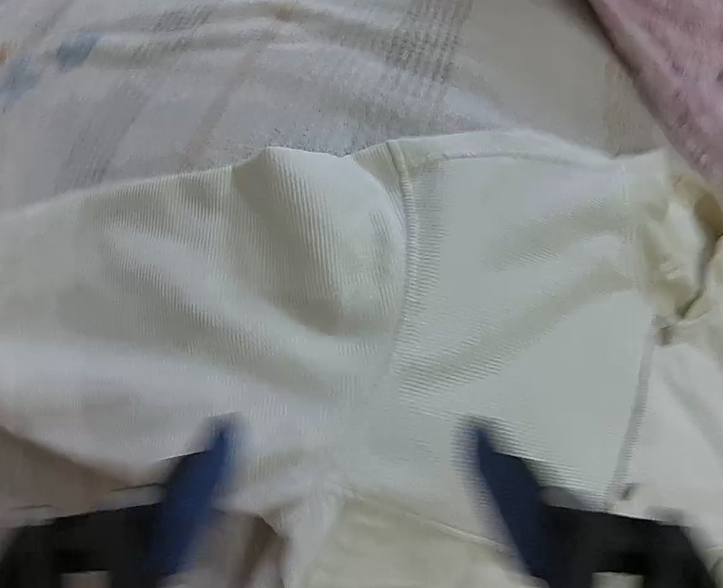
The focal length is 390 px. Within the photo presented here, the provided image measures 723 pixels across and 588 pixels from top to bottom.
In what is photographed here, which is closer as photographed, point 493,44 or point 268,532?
point 268,532

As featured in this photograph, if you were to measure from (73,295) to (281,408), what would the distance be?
186mm

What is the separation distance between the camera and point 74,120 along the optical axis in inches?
10.36

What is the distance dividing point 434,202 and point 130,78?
0.957ft

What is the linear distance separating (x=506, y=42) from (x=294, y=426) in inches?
14.86

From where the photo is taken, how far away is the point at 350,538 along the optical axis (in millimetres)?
222

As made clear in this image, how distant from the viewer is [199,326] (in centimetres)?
24.6

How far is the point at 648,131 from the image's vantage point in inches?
11.74

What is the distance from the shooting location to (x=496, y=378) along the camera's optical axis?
0.779 ft

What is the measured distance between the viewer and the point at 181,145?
0.264 meters

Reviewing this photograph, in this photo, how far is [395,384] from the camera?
0.763ft

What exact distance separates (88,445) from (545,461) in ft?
1.105

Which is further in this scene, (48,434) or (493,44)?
(493,44)

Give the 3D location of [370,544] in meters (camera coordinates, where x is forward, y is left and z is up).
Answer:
(0.222, -0.008, -0.166)

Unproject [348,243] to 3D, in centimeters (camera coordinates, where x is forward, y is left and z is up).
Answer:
(24.9, 0.8, 3.2)

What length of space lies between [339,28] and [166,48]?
160 mm

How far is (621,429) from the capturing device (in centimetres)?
24.0

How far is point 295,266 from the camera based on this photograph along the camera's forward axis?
25.3cm

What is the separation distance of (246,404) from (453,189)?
20.3 centimetres

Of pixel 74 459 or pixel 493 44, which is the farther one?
pixel 493 44

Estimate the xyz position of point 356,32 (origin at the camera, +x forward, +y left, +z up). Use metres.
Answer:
(0.289, 0.002, 0.231)
